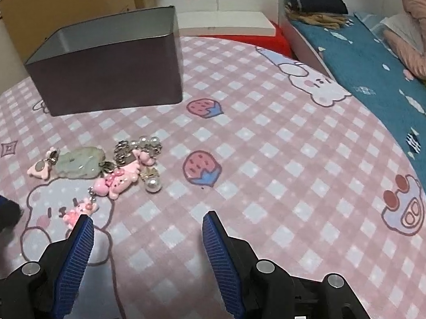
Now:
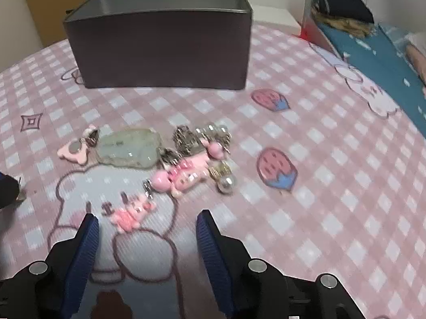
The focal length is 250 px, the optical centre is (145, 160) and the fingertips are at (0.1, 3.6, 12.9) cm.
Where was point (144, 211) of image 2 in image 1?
[87, 211]
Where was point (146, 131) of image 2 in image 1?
[92, 148]
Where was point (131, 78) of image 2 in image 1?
[86, 104]
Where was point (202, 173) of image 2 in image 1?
[132, 178]
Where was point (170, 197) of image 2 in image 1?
[109, 199]
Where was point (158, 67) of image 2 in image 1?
[103, 93]
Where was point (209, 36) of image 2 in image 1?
[139, 62]
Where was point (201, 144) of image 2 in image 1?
[132, 154]
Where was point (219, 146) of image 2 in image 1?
[147, 154]
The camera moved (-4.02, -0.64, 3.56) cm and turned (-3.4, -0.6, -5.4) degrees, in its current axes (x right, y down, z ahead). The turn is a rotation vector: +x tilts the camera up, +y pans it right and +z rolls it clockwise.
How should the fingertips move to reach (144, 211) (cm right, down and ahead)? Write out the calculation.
Same point in image 1: (87, 211)
Lens distortion: small
With the camera's turn undone = (87, 211) rotated by (3.4, 0.6, 5.4) degrees = (87, 190)
Disparity in x = 87 - 144 = -57 px
Pixels from centre = 87 - 145 = -58 px
Depth = (focal length * move right - pixels from centre * move ahead) / disparity = (250 * (-4.02) - (-58) * 3.56) / (-57) = (-1005 - (-206.48)) / (-57) = -798.52 / (-57) = 14.0 cm
Right of the camera = (x - centre x) * depth / focal length = (144 - 145) * 14.0 / 250 = -0.1 cm
Down from the camera = (y - centre y) * depth / focal length = (211 - 160) * 14.0 / 250 = 2.9 cm
Offset = (right, down, depth) - fingertips = (-0.1, 2.9, 14.0) - (0.1, 3.6, 12.9) = (-0.2, -0.7, 1.1) cm
If I closed now, would that point be between the fingertips? maybe
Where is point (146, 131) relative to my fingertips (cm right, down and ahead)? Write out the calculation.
Same point in image 1: (92, 148)
Lens distortion: small
With the camera's turn undone = (92, 148) rotated by (3.4, 0.6, 5.4) degrees = (97, 128)
Disparity in x = 97 - 146 = -49 px
Pixels from centre = 97 - 145 = -48 px
Depth = (focal length * move right - pixels from centre * move ahead) / disparity = (250 * (-4.02) - (-48) * 3.56) / (-49) = (-1005 - (-170.88)) / (-49) = -834.12 / (-49) = 17.0 cm
Right of the camera = (x - centre x) * depth / focal length = (146 - 145) * 17.0 / 250 = 0.1 cm
Down from the camera = (y - centre y) * depth / focal length = (131 - 160) * 17.0 / 250 = -2.0 cm
Offset = (right, down, depth) - fingertips = (0.1, -2.0, 17.0) - (0.1, 3.6, 12.9) = (0.0, -5.6, 4.1) cm
If I closed now, would that point be between the fingertips? no
